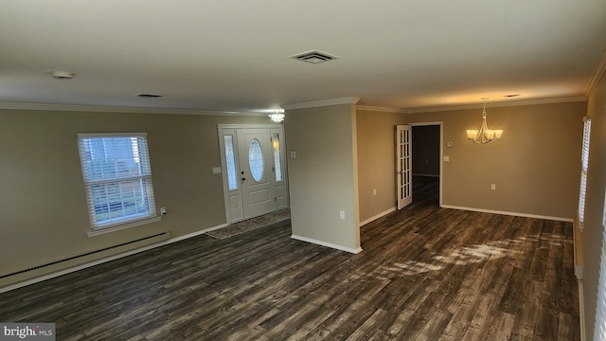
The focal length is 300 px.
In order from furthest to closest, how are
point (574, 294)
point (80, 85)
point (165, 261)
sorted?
point (165, 261)
point (574, 294)
point (80, 85)

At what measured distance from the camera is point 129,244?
4.88 m

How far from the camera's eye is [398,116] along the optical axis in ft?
22.4

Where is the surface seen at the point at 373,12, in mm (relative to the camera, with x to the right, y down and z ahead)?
(303, -676, 1306)

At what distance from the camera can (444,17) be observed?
1.38 m

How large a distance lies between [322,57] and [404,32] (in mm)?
577

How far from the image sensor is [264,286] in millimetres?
3762

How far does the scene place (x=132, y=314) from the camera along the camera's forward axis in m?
3.27

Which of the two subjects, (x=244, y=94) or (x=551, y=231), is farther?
(x=551, y=231)

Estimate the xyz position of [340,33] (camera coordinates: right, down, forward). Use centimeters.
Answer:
(19, -70, 155)

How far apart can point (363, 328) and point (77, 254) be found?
413cm

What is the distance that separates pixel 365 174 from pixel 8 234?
17.8ft

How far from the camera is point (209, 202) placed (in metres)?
6.01

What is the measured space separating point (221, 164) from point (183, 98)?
2.46 meters

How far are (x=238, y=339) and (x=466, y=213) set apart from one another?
17.9ft

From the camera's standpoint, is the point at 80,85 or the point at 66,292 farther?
the point at 66,292

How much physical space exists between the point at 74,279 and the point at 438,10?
516 centimetres

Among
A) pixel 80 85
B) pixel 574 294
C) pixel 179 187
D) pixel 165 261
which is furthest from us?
pixel 179 187

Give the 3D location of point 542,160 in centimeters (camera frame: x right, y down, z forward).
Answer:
(446, -19, 568)

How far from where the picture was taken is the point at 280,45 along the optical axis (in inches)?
67.8

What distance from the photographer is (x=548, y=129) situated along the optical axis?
18.2ft

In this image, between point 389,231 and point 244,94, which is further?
point 389,231

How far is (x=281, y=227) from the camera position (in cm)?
609
